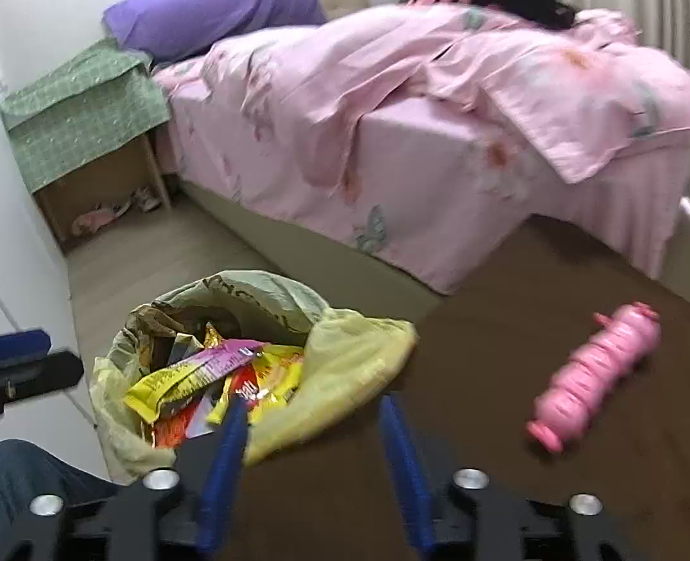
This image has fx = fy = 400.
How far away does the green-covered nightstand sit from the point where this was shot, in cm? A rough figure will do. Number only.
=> 130
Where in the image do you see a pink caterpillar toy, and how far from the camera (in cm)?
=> [596, 380], 21 cm
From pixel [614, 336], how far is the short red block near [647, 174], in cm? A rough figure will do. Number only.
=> not found
